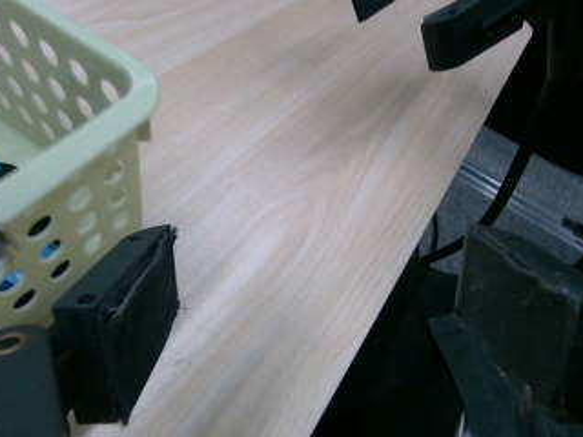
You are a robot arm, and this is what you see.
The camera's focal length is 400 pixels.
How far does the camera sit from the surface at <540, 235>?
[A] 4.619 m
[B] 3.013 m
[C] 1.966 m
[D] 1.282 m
D
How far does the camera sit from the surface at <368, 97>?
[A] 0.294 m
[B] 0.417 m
A
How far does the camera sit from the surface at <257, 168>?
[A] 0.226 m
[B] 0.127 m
A
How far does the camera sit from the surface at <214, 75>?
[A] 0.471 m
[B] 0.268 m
B
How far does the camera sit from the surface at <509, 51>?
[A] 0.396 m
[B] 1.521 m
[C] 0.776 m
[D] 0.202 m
A
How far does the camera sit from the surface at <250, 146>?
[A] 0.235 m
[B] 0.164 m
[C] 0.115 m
A
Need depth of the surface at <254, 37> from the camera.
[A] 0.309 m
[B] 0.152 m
A
